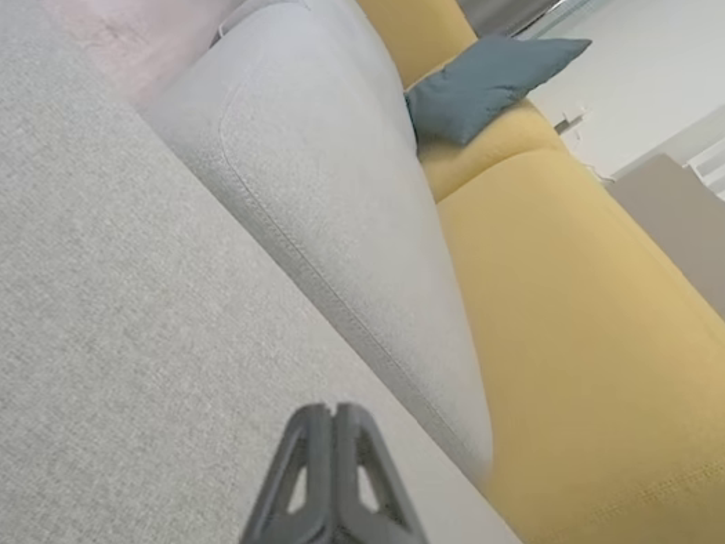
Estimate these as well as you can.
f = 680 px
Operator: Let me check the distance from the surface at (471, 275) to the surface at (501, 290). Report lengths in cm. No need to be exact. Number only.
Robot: 12
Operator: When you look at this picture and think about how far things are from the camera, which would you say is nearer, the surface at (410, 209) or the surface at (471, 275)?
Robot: surface at (410, 209)
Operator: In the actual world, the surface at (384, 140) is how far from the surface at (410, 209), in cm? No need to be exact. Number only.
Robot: 22
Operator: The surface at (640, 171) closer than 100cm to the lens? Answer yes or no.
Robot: no
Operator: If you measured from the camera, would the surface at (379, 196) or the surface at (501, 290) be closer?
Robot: surface at (379, 196)
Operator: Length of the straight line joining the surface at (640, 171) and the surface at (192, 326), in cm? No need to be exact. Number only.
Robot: 188
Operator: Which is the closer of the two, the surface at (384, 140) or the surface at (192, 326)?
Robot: surface at (192, 326)
